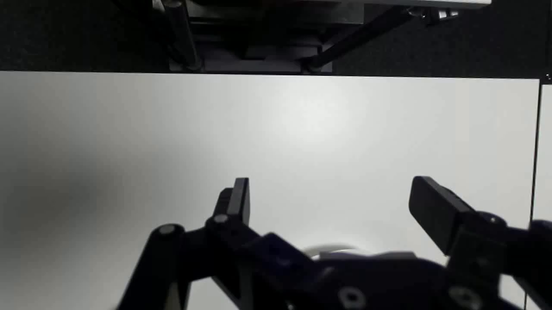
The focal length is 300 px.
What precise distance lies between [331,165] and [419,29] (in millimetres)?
1261

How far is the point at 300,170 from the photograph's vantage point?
468 mm

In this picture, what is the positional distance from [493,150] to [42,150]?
722 millimetres

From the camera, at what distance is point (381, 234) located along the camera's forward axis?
50.6cm

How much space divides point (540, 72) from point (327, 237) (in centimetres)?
178.0

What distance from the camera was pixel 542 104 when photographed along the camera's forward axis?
1.781ft

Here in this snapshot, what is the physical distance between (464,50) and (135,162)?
1.630 metres

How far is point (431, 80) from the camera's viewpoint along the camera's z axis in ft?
1.628

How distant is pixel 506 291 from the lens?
1.861ft

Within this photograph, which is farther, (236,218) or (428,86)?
(428,86)

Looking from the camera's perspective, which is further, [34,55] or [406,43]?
[406,43]

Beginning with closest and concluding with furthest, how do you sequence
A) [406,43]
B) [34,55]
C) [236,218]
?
[236,218]
[34,55]
[406,43]

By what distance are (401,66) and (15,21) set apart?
1611 millimetres

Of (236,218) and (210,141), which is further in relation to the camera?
(210,141)

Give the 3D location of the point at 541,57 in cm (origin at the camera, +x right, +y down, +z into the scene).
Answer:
(140.4, -50.9, 153.8)

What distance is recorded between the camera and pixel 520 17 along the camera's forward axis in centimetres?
149.5

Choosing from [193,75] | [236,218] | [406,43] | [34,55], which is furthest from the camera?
[406,43]

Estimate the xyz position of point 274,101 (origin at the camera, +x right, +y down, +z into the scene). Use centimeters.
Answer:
(0.4, -8.1, 45.0)

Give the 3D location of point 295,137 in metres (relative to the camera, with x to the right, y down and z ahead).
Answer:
(0.038, -0.026, 0.461)

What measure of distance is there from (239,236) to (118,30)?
134.0 cm

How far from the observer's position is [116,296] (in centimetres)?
43.4

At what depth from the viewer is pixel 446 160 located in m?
0.516

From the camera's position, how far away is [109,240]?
424mm
